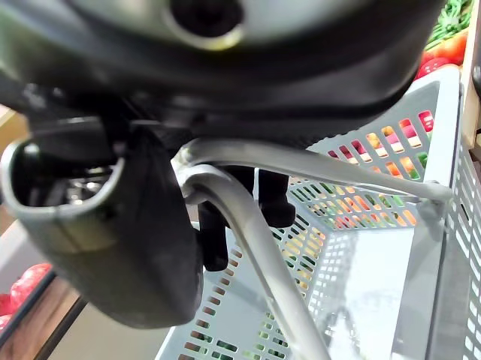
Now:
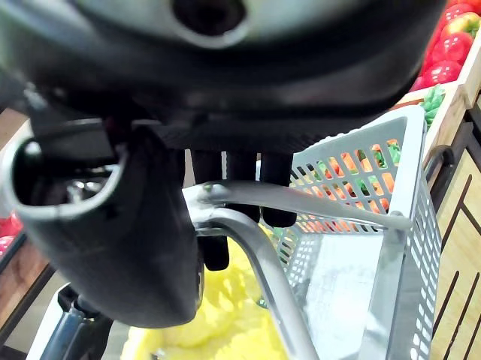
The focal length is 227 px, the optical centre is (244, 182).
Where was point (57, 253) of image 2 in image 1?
on the gripper
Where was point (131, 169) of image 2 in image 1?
on the gripper
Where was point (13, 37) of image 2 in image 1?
on the gripper
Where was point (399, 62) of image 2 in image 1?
on the gripper
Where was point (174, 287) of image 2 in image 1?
on the gripper
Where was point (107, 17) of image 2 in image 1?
on the gripper
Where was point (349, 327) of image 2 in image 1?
out of view
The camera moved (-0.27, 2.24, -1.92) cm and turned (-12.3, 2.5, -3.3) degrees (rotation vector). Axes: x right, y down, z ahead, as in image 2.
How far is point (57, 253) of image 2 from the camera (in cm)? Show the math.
Same point in image 1: it moves with the camera, so can't triangulate
Depth by eye ~ 5.2 cm
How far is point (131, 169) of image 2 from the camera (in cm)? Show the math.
Same point in image 1: it moves with the camera, so can't triangulate
Depth by eye ~ 4.9 cm
